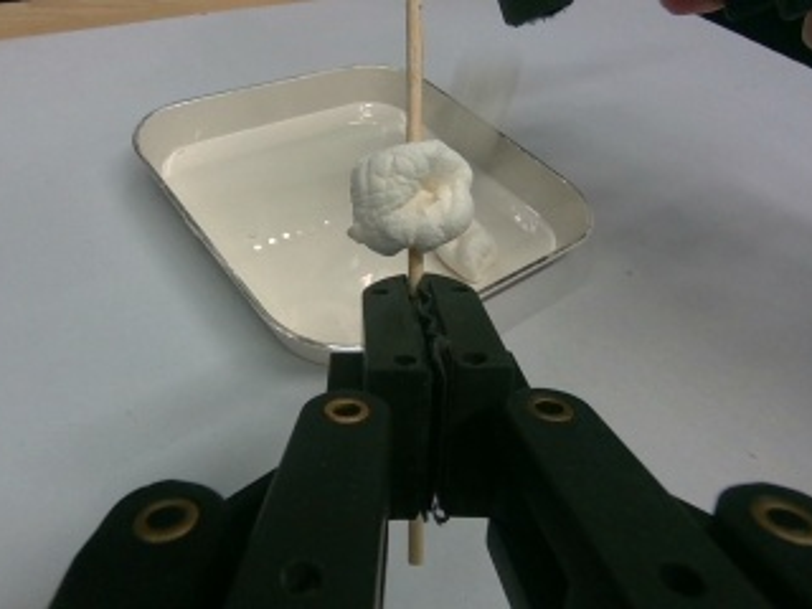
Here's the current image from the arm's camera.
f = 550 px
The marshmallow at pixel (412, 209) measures 0.024 meters across.
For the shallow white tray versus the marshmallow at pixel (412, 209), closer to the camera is the marshmallow.
